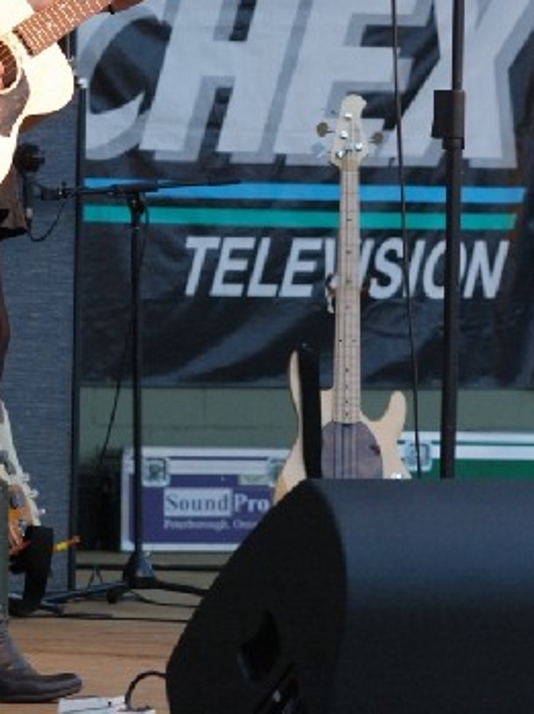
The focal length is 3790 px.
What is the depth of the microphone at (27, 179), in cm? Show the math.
Edge pixels: (40, 148), (26, 222)
Real size parallel to the image plane: about 21.4 cm
Size in the image = sqrt((40 - 26)^2 + (222 - 148)^2) = 75 px
Depth = focal length * real size / size in the image = 3790 * 21.4 / 75 = 1081.4 cm
